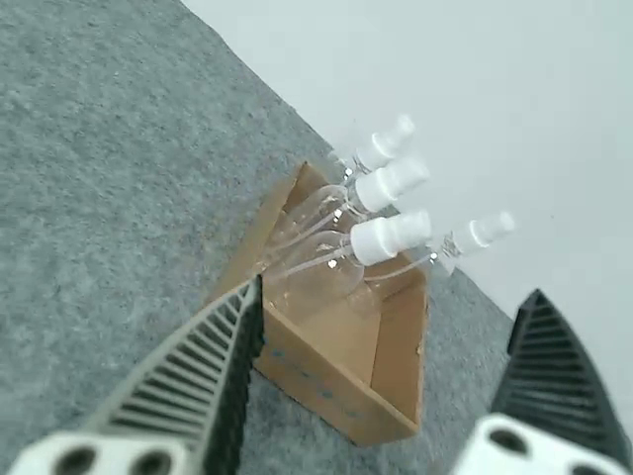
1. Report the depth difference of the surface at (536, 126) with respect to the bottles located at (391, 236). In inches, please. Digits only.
7.9
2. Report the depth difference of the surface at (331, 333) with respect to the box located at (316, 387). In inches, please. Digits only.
2.2
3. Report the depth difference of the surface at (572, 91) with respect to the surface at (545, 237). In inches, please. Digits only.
-4.0
